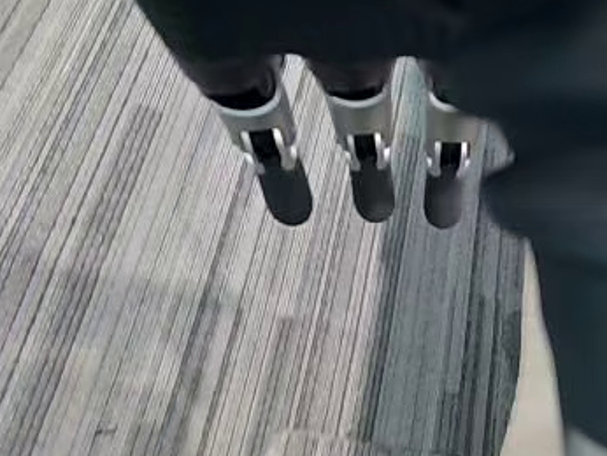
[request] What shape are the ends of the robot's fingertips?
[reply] The fingertips have rounded ends.
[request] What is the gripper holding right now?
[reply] Nothing
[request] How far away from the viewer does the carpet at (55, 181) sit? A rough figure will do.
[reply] 56 cm
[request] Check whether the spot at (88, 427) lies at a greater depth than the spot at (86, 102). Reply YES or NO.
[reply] NO
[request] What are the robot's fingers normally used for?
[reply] Gripping and picking things up
